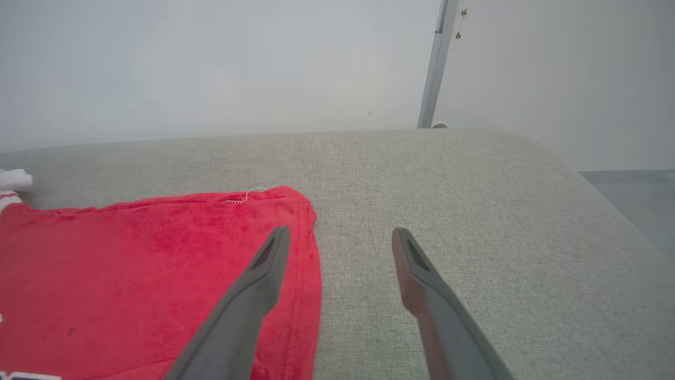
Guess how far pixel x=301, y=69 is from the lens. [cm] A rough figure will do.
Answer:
About 47 cm
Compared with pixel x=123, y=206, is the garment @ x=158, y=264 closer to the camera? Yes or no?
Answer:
Yes
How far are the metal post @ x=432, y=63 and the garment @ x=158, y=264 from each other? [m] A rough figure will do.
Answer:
About 0.52 m
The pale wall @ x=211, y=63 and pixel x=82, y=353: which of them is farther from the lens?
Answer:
The pale wall @ x=211, y=63
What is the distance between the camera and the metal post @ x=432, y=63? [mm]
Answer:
About 491 mm
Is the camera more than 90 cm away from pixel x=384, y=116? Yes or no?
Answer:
No
